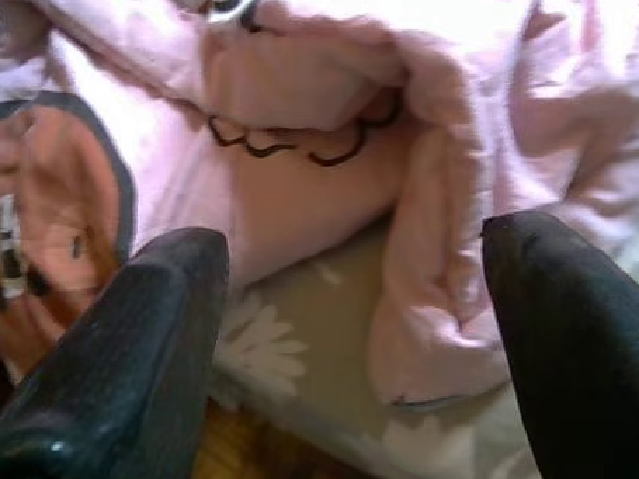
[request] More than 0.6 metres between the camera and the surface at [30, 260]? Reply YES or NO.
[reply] NO
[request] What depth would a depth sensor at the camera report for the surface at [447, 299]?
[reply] 0.248 metres
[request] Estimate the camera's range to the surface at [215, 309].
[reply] 0.095 metres
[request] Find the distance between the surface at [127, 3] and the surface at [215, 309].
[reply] 0.290 metres
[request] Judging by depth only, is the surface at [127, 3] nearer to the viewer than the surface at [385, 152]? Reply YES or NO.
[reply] NO
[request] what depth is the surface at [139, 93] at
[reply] 0.315 metres
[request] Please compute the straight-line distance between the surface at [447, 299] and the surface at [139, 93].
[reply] 0.204 metres
